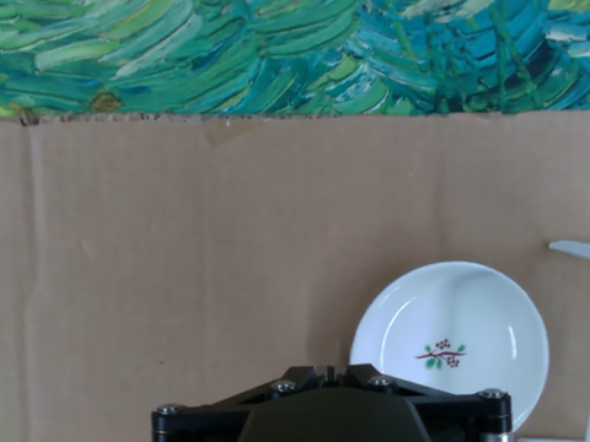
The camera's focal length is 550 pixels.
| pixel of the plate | column 479, row 313 |
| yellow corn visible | false |
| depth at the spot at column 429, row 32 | 11 in |
